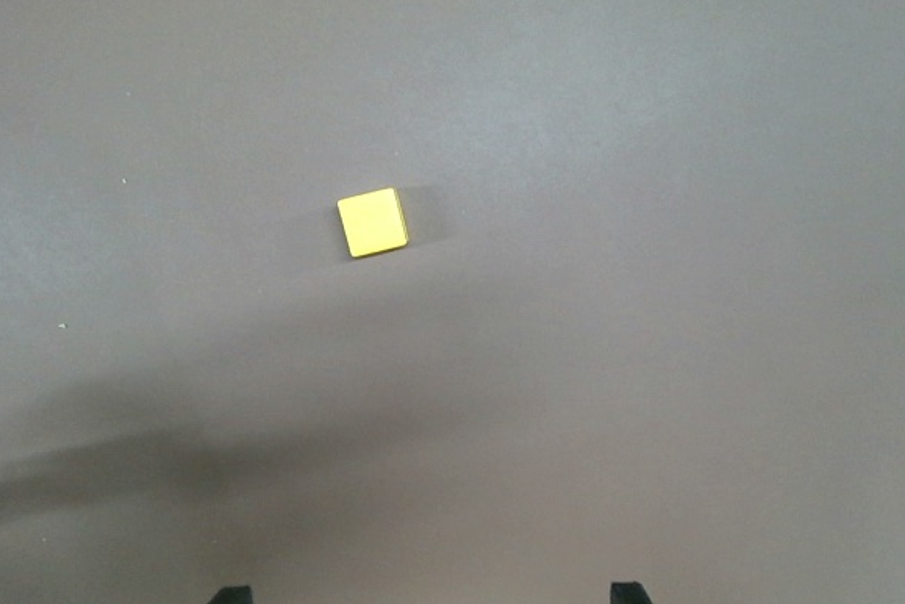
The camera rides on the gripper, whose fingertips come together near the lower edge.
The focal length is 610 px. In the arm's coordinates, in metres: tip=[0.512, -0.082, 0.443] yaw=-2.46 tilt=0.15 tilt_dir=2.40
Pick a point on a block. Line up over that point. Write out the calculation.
Block: at (372, 221)
Where the gripper would land: (446, 315)
Offset right in the image ≈ -0.062 m
Offset up in the image ≈ 0.092 m
Image right, in the arm's axes = (cos(yaw), sin(yaw)) = (cos(-2.46), sin(-2.46)) = (-0.777, -0.630)
Image up, in the arm's axes = (-sin(yaw), cos(yaw)) = (0.630, -0.777)
Move = offset right · image right + offset up · image up = -0.062 · (-0.777, -0.630) + 0.092 · (0.630, -0.777) = (0.106, -0.032) m
New position = tip + move = (0.512, -0.082) + (0.106, -0.032) = (0.618, -0.114) m
Distance to move = √(0.106² + (-0.032)²) = 0.111 m
Lined up before moving (within 0.02 m)? 0.111 ≥ 0.02, so no
